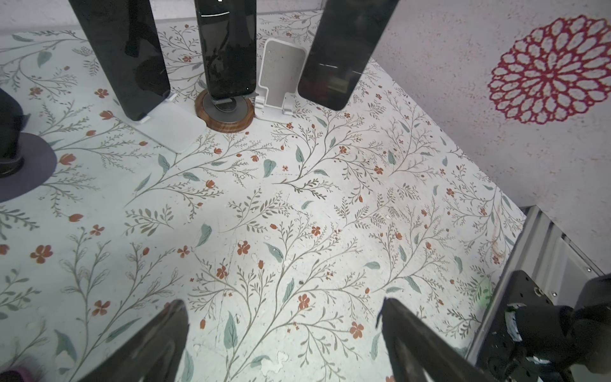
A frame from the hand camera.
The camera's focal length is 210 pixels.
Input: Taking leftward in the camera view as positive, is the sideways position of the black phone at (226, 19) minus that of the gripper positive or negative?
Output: positive
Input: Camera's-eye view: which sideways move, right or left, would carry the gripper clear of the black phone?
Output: right
